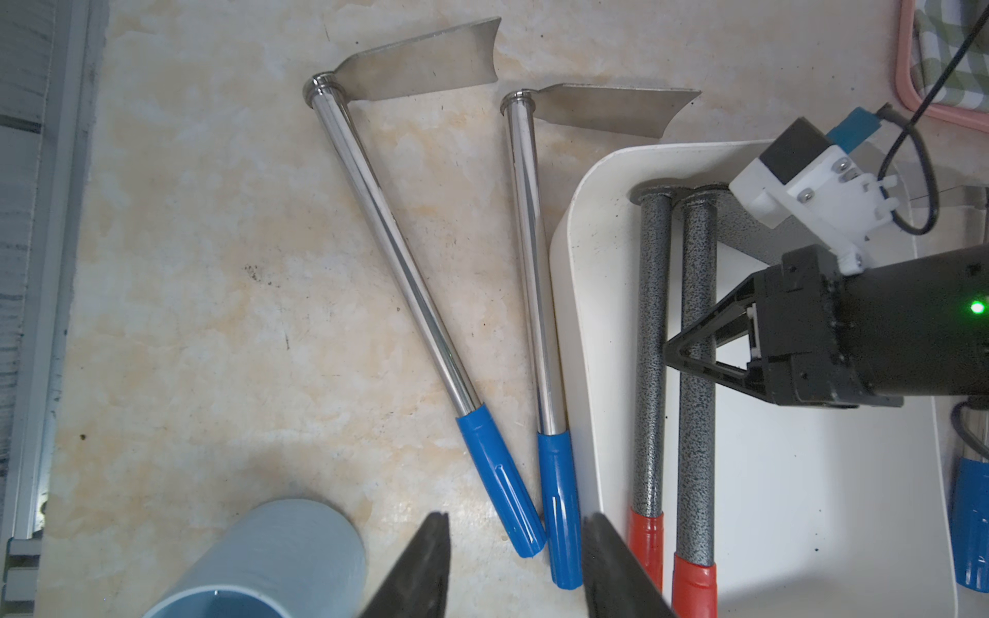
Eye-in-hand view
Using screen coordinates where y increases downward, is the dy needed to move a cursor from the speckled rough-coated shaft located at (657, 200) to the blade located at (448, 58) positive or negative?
Negative
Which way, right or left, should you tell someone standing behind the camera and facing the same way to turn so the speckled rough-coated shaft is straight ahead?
Right
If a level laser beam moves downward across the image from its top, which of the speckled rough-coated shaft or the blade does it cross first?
The blade
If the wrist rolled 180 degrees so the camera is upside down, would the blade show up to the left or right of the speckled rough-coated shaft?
Right
